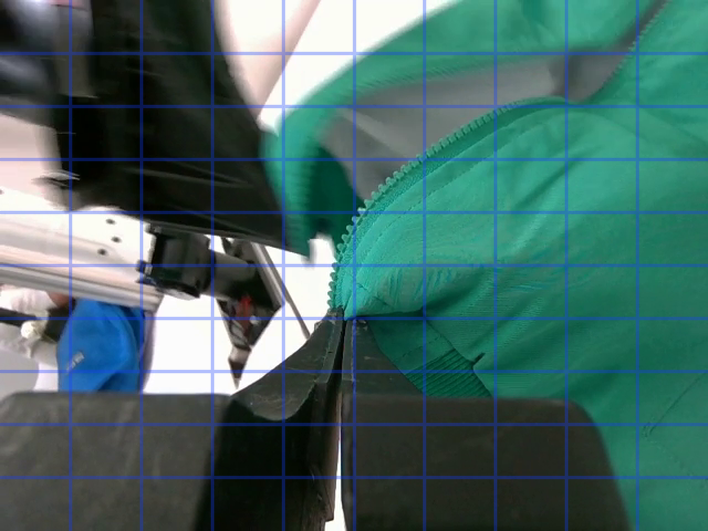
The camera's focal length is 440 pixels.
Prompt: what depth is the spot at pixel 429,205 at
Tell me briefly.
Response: About 15.1 cm from the camera.

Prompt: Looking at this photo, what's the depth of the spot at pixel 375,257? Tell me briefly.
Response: Somewhere near 13.9 cm.

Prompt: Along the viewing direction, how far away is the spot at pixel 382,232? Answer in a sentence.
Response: It's roughly 14.4 cm from the lens.

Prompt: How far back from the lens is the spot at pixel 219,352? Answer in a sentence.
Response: The spot at pixel 219,352 sits about 63.0 cm away.

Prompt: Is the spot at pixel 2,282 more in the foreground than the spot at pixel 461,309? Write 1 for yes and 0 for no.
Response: 0

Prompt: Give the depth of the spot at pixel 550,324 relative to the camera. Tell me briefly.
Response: Roughly 15.1 cm.

